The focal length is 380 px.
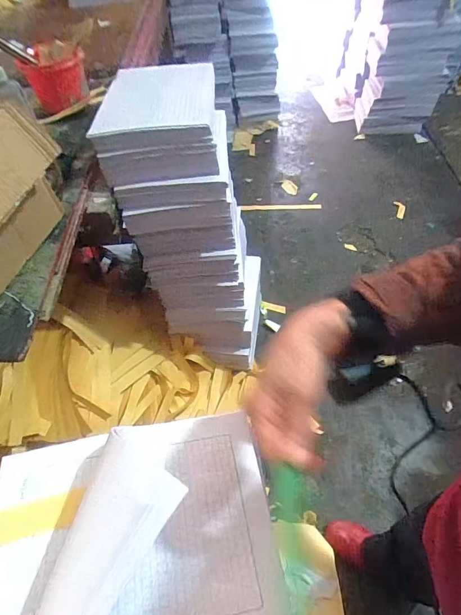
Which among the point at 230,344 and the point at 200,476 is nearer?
the point at 200,476

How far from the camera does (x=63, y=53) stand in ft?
3.42

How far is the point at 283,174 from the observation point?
2.40 m

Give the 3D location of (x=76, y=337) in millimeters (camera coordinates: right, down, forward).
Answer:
(-472, 92, 1167)

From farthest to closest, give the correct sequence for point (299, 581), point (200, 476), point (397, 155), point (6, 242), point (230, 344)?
point (397, 155) > point (230, 344) > point (299, 581) > point (6, 242) > point (200, 476)

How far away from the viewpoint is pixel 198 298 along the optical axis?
3.942 feet

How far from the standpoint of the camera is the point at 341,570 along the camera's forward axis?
3.451ft

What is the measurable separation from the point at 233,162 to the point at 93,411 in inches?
72.10

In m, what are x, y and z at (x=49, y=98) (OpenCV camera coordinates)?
(-0.526, -0.607, 1.106)

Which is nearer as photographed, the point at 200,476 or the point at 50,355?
the point at 200,476

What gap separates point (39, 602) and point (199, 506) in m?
0.15

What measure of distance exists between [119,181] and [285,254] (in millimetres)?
1132

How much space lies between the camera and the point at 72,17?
6.168 ft

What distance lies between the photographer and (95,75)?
1261 millimetres

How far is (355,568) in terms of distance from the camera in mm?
1051

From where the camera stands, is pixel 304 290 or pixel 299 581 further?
pixel 304 290

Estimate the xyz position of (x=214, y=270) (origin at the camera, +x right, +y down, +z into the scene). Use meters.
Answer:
(-0.047, -0.107, 1.111)

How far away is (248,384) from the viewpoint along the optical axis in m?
1.45

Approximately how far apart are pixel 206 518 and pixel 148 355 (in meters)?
1.01

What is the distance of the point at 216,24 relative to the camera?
2323 millimetres

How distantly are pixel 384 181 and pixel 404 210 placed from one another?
0.32m

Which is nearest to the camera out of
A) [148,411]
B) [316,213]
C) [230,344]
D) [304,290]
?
[148,411]

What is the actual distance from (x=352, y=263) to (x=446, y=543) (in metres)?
1.47
